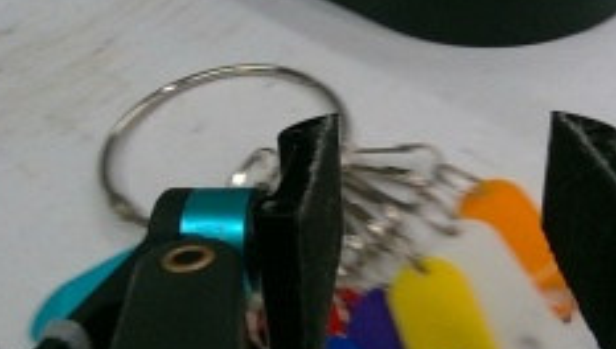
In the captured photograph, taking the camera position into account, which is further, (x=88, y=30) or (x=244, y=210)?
(x=88, y=30)

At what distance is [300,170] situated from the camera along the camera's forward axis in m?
0.093

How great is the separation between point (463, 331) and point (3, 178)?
17.2 centimetres

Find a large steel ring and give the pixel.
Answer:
(152, 101)

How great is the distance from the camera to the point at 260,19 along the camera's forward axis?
0.862 feet

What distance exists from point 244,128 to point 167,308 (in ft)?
0.499

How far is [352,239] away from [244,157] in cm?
5.9

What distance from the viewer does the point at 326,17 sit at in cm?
25.5

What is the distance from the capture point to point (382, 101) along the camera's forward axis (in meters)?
0.213

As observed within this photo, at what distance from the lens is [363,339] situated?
144 mm

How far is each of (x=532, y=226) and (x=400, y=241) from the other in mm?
38

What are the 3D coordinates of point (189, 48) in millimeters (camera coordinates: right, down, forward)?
(-49, -53, 258)

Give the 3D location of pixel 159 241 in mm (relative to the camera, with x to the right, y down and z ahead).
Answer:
(-20, 10, 85)

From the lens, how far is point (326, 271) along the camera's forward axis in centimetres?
9.5

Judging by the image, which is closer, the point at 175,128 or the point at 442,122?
the point at 442,122

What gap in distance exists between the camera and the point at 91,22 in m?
0.285

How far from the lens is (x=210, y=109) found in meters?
0.227

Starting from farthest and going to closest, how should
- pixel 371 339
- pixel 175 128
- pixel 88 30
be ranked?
pixel 88 30
pixel 175 128
pixel 371 339
